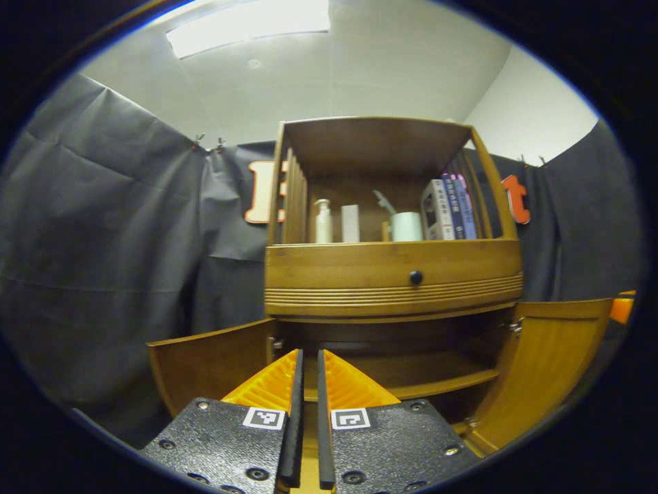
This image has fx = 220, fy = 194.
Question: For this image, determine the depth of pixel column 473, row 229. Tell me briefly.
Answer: Looks like 54.2 cm.

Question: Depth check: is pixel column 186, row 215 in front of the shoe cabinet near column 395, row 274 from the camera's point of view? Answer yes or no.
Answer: No.

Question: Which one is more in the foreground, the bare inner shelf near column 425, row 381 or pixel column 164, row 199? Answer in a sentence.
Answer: I'd say the bare inner shelf near column 425, row 381.

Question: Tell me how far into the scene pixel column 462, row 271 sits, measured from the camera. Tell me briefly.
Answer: Roughly 34.1 cm from the viewpoint.

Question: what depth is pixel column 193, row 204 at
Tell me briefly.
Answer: Around 73.7 cm.

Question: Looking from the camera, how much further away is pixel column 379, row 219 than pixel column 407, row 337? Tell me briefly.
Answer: About 10.7 cm further away.

